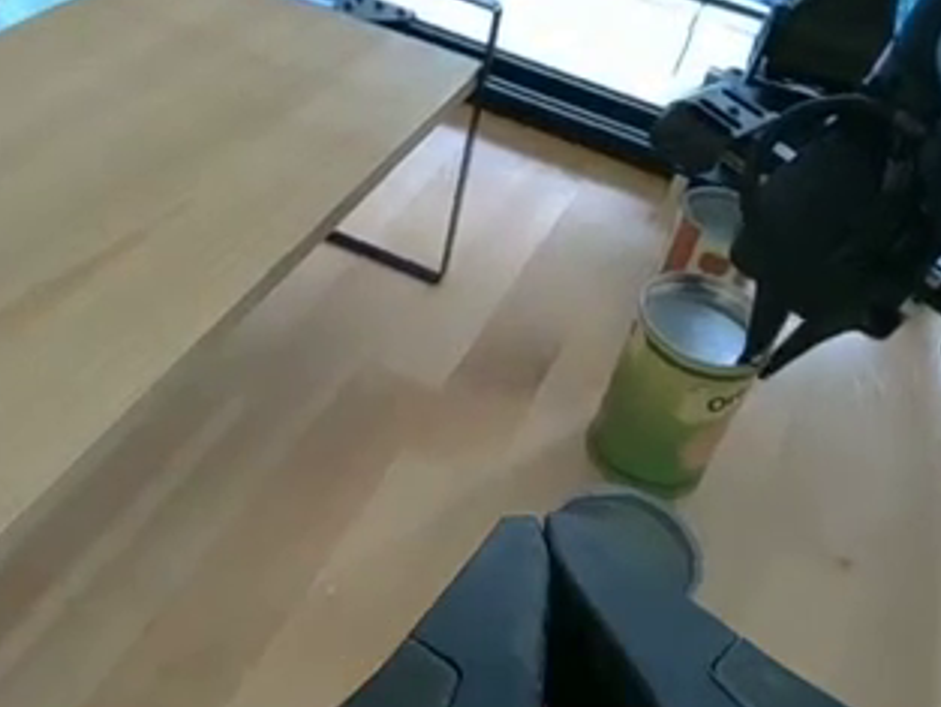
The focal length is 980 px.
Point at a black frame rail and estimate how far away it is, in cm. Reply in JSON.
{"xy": [437, 275], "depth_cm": 61.6}
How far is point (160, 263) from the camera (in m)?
0.353
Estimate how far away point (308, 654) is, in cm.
41.7
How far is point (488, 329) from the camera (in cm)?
58.8
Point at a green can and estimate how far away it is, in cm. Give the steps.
Location: (677, 389)
Edges: (619, 360), (737, 406)
Size in the image = √((737 - 619)² + (406 - 360)²) = 127 px
Actual size ≈ 6.0 cm
Distance from the camera = focal length · actual size / size in the image = 980 · 6.0 / 127 = 46.3 cm
